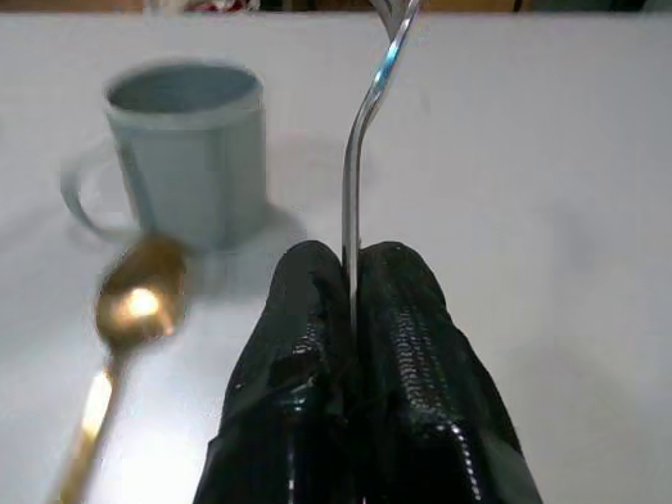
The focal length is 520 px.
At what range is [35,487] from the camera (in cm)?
18.3

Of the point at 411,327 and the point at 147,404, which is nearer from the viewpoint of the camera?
the point at 411,327

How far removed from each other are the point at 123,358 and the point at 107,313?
0.076 feet

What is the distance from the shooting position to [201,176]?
25.6cm

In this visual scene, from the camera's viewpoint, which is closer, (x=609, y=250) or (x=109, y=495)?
(x=109, y=495)

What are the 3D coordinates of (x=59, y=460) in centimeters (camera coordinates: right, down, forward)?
(-10.2, 7.7, 19.1)

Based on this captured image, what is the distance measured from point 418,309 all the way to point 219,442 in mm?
31

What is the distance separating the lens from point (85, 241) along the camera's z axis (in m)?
0.28

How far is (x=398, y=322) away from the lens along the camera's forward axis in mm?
70

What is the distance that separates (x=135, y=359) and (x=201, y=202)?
8.4 centimetres

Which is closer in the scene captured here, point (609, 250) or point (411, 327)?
point (411, 327)

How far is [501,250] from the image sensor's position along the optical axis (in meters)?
0.29

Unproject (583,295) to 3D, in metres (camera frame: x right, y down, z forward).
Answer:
(0.123, 0.021, 0.270)

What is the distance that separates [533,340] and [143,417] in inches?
6.77

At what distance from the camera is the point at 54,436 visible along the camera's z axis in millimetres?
198

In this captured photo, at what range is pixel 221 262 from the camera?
0.907ft

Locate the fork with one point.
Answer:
(351, 192)

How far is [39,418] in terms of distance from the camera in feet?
0.67
